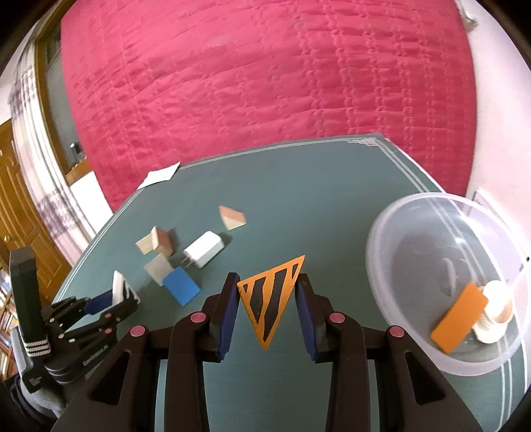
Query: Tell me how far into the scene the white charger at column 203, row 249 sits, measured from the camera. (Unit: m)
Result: About 0.245 m from the camera.
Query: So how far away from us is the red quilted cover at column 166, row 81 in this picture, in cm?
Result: Roughly 48.7 cm.
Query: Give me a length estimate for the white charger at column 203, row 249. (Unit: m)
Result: 0.048 m end to end.
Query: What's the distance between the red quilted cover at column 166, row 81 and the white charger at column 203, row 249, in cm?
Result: They're about 60.3 cm apart.
